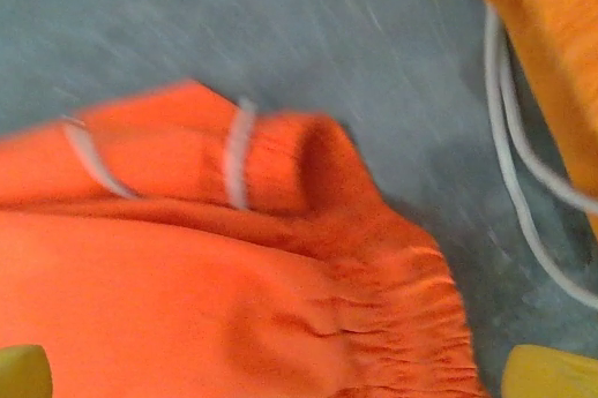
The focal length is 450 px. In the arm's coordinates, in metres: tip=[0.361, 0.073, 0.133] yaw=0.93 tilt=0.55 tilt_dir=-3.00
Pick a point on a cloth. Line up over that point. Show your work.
Cloth: pixel (283, 337)
Going straight down, the gripper lands at: (363, 278)
Offset right in the picture: about -0.029 m
Offset up in the picture: about -0.024 m
Picture right, in the arm's axes = (cos(yaw), sin(yaw)) = (cos(0.93), sin(0.93)) = (0.598, 0.802)
Picture up, in the arm's axes = (-sin(yaw), cos(yaw)) = (-0.802, 0.598)
Move = offset right * picture right + offset up * picture up = -0.029 * (0.598, 0.802) + (-0.024) * (-0.802, 0.598) = (0.002, -0.038) m
Goal = tip + move = (0.361, 0.073) + (0.002, -0.038) = (0.363, 0.035) m
Distance to move = sqrt(0.002^2 + (-0.038)^2) = 0.038 m
Lined up already (within 0.02 m)? 0.038 >= 0.02, so no
